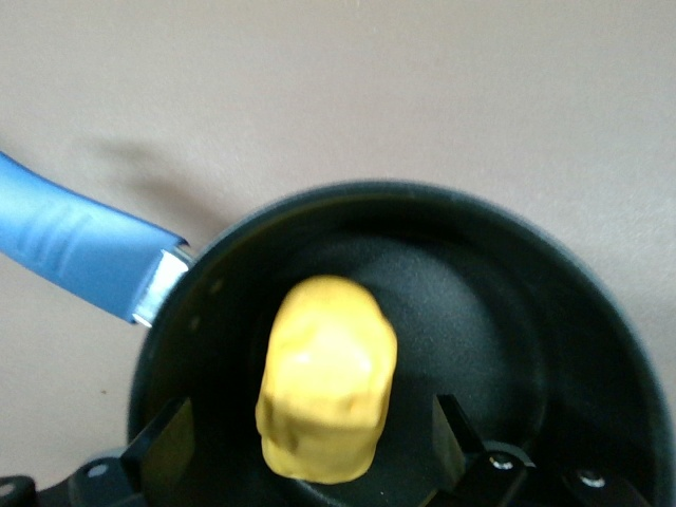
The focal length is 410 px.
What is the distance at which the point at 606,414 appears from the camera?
0.140 metres

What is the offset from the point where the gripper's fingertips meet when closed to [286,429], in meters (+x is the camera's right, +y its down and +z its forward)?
(-0.012, 0.013, 0.006)

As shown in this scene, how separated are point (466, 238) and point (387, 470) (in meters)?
0.123

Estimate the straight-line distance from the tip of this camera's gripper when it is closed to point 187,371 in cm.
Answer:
5.3

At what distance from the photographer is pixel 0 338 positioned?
0.250 metres

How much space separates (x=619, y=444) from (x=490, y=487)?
68 mm

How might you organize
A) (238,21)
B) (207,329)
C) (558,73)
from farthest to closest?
(238,21) > (558,73) > (207,329)

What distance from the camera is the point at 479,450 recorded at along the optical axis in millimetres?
114

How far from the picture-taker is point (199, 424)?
6.95 inches

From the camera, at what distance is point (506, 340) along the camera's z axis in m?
0.195

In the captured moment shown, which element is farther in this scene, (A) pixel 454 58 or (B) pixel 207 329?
(A) pixel 454 58

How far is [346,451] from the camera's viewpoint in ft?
0.557

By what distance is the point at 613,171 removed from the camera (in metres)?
0.192

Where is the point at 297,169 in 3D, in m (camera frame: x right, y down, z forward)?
(-0.023, -0.045, 0.217)

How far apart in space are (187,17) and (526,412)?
10.80 inches

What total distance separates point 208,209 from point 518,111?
168 millimetres

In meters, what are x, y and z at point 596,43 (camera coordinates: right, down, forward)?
(0.122, -0.101, 0.193)

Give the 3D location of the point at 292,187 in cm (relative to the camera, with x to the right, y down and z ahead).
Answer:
(-2.6, -3.6, 21.7)

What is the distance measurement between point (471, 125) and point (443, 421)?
141 mm

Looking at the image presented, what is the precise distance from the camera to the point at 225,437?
19.2 cm

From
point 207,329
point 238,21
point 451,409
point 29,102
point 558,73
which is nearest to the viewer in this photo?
point 451,409

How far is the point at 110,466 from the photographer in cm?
10.5

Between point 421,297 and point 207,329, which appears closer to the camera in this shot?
point 207,329

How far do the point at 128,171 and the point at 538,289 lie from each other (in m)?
0.222

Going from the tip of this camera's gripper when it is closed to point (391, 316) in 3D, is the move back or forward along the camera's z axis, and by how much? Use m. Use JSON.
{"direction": "forward", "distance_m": 0.040}

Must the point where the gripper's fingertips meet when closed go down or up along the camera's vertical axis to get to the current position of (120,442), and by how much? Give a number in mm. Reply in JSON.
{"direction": "down", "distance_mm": 50}
